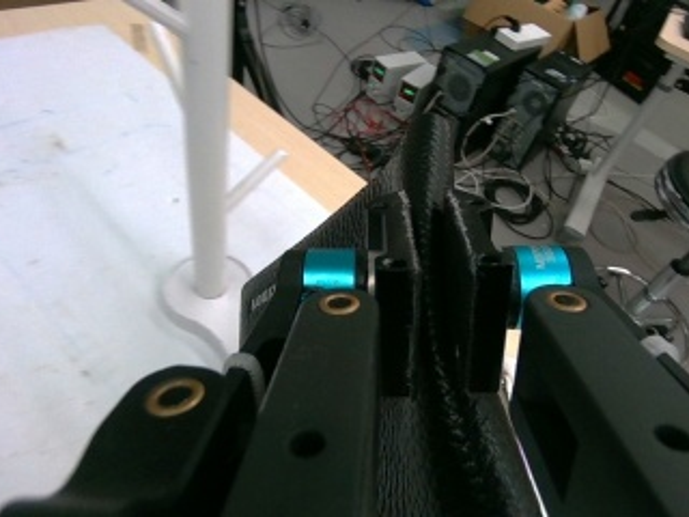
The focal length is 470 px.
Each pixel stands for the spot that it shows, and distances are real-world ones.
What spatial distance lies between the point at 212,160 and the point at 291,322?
0.17 m

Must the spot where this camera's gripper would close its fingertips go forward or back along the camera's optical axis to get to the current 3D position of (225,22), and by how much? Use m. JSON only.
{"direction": "forward", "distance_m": 0.077}

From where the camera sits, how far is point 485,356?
9.1cm

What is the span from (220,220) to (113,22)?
1.380 feet

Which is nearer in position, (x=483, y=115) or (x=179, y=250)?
(x=179, y=250)

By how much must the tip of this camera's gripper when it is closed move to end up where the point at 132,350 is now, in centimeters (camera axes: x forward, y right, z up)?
(18.2, -14.6, -4.9)

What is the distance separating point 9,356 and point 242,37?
4.173 ft

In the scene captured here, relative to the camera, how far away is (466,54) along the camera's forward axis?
1.37 metres

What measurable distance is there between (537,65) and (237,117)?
134.7cm

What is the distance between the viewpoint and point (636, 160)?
1.85 metres

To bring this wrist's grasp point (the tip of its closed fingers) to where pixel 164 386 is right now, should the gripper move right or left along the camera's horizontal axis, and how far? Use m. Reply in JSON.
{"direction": "left", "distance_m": 0.042}

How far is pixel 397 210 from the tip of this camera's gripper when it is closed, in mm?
20

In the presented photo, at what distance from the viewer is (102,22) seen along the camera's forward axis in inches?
21.54

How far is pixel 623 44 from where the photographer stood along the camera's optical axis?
7.614ft

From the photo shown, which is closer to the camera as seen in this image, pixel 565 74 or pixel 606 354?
pixel 606 354

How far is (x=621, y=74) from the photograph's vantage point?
2376 millimetres

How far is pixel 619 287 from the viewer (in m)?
1.22

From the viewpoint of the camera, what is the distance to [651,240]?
1.55m

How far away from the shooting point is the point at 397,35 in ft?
7.25

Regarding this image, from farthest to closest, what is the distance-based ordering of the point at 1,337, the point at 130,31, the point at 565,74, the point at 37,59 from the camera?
the point at 565,74 > the point at 130,31 > the point at 37,59 > the point at 1,337

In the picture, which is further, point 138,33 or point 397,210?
point 138,33

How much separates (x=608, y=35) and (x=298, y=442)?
293.3cm

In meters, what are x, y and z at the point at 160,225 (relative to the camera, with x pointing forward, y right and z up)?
(0.362, -0.136, 0.025)

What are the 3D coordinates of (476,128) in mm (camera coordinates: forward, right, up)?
(1524, 443, 434)

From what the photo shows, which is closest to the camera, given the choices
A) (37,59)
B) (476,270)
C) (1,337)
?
(476,270)

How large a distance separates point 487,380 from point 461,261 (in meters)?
0.03

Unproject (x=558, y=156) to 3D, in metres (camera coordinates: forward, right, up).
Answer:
(1.743, 0.831, 0.397)
